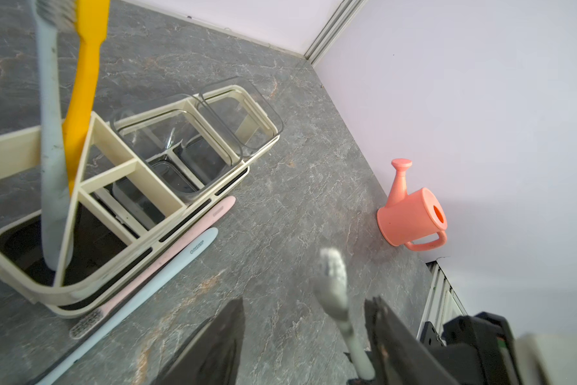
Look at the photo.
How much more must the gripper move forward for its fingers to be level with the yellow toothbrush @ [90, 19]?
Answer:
The yellow toothbrush @ [90, 19] is 0.060m ahead.
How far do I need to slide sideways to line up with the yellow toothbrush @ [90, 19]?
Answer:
From here, 0.098m left.
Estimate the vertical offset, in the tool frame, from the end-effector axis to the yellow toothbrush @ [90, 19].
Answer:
Shift 0.107m up.
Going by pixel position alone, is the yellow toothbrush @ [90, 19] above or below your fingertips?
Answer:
The yellow toothbrush @ [90, 19] appears above the fingertips in the photo.
